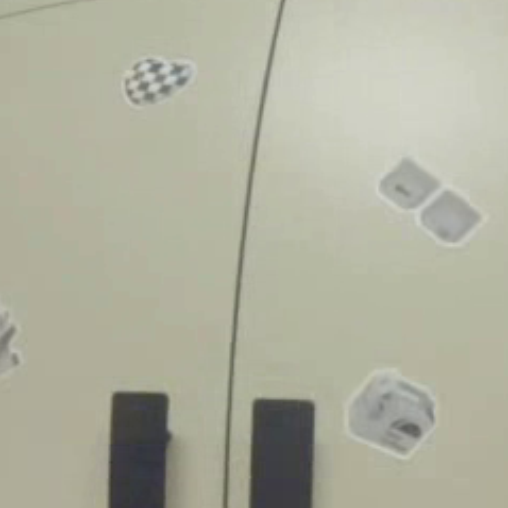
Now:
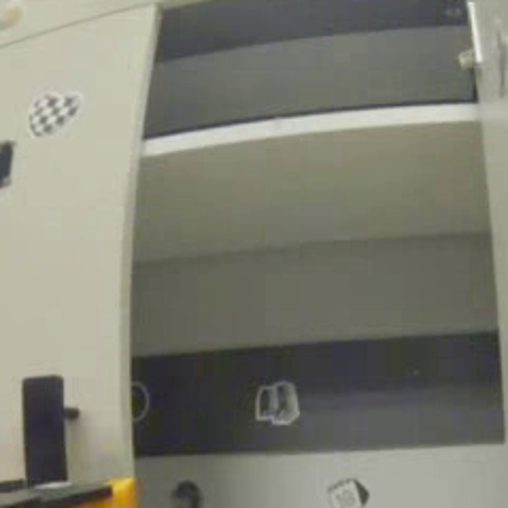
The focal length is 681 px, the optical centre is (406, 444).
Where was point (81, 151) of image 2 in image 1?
[188, 124]
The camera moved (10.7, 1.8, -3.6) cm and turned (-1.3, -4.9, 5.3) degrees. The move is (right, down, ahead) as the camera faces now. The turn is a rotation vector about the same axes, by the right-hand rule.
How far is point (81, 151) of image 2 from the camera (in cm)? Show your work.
In image 1: (188, 124)
Lens distortion: too large to triangulate
Depth by eye ≈ 39.5 cm
